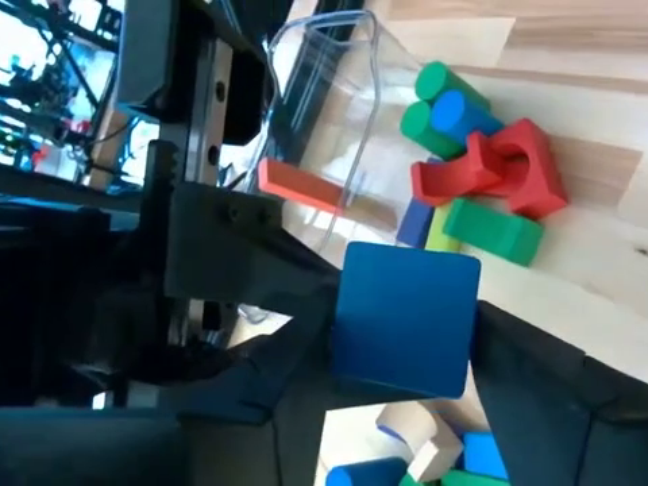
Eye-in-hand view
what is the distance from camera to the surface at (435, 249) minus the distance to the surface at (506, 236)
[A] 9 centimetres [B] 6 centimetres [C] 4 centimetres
B
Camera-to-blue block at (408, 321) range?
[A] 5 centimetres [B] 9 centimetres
B
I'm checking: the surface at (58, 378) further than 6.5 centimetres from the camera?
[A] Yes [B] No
A
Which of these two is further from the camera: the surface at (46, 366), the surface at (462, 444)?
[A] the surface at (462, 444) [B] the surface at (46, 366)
A
